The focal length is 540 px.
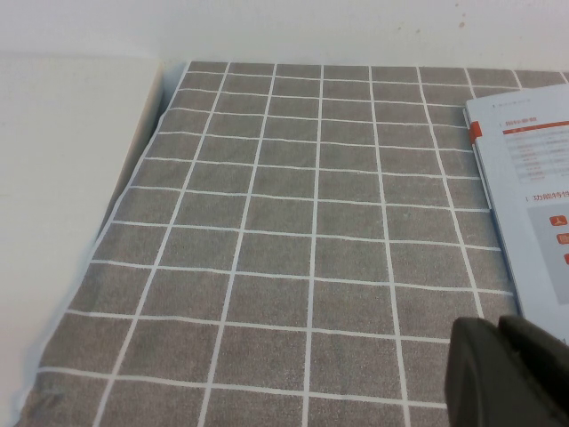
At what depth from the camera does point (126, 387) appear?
26.6cm

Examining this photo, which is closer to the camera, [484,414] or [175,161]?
[484,414]

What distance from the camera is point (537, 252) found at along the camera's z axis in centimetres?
33.3

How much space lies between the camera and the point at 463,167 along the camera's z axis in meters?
0.42

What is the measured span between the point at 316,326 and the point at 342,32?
0.35 meters

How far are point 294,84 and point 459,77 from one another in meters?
0.17

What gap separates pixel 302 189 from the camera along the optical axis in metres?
0.40

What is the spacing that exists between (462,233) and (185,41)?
35.1 centimetres

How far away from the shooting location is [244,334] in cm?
29.3

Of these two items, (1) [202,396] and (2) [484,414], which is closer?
(2) [484,414]

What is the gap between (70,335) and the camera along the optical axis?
0.951ft

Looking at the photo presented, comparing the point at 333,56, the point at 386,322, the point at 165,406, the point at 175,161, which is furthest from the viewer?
the point at 333,56

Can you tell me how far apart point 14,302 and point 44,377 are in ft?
0.20

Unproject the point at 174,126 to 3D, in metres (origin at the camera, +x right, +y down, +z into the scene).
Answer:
(-0.091, -0.081, 0.460)

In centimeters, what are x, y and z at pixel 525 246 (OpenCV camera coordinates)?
(15.3, 1.6, 34.0)

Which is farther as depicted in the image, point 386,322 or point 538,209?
point 538,209

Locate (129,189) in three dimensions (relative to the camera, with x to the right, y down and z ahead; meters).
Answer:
(-0.110, -0.023, 0.389)

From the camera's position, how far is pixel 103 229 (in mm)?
356

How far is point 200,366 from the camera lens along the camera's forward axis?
0.907 ft

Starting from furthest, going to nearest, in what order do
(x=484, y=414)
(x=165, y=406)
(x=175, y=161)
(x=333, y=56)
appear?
(x=333, y=56) > (x=175, y=161) > (x=165, y=406) > (x=484, y=414)

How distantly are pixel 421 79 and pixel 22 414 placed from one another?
17.83 inches

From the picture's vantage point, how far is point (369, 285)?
12.74 inches

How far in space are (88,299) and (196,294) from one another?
0.06m
